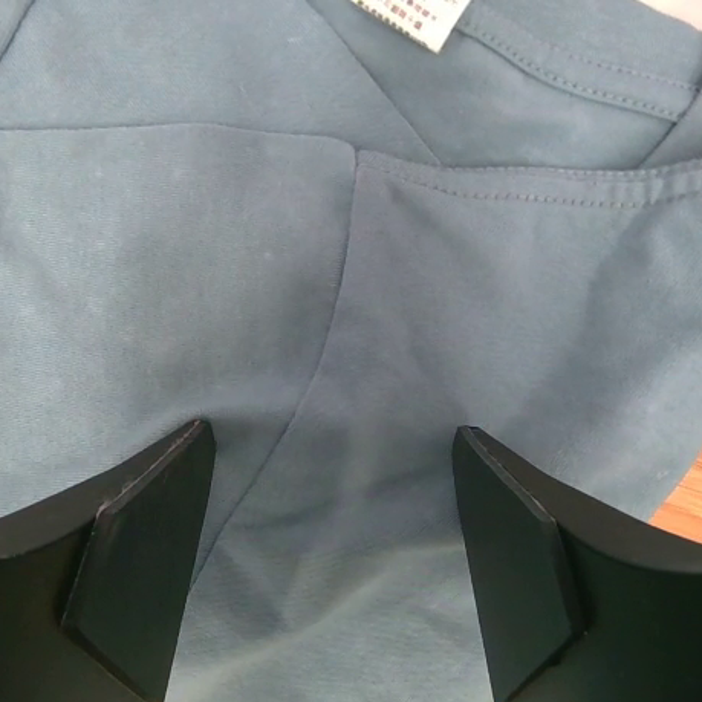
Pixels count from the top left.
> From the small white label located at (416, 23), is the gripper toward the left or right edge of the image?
left
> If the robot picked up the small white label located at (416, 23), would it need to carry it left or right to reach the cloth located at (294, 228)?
left
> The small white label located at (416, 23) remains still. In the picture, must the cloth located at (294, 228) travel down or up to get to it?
up
